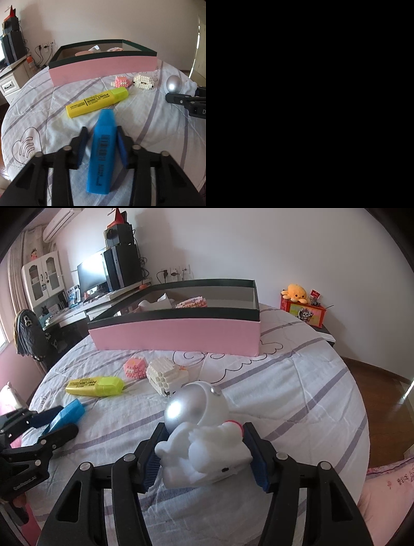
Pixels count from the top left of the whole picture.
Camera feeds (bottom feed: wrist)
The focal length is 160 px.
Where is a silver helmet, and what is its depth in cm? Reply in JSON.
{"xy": [189, 408], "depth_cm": 9.6}
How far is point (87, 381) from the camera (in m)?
0.162
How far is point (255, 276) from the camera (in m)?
0.958
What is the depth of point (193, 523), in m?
0.071
